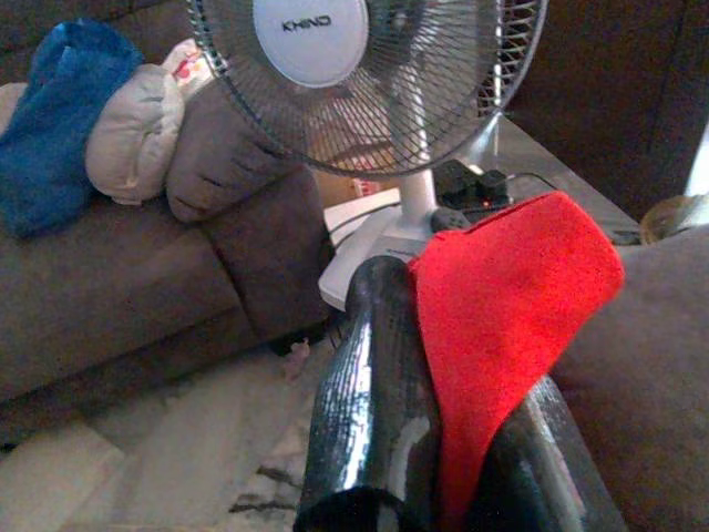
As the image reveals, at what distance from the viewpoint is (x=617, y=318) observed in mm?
298

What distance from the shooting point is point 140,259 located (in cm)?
79.1

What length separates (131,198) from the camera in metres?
0.85

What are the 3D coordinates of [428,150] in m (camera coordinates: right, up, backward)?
(0.077, 0.111, -0.454)

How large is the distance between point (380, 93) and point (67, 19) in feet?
3.21

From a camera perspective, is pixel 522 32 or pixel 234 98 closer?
pixel 522 32

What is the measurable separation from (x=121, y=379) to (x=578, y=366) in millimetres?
912

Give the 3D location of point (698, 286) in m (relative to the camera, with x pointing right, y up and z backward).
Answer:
(0.232, -0.019, -0.296)

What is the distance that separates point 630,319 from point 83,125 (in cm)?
85.6

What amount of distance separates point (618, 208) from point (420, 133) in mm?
927

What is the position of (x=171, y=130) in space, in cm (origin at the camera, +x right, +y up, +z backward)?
(-33.0, 23.4, -81.2)

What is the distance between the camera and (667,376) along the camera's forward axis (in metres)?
0.26

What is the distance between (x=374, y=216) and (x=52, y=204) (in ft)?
1.88

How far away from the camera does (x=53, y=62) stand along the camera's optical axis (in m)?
0.77

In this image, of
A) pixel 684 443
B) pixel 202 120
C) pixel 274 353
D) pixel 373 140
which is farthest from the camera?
pixel 274 353

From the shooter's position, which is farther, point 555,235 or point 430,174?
point 430,174

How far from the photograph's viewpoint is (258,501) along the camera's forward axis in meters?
0.82

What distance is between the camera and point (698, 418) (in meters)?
0.25

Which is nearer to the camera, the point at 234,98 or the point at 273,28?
the point at 273,28

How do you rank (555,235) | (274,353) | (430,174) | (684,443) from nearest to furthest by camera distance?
(555,235), (684,443), (430,174), (274,353)

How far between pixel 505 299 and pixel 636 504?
0.27 m

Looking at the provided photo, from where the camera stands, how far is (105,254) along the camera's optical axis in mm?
792

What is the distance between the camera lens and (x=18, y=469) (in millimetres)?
994
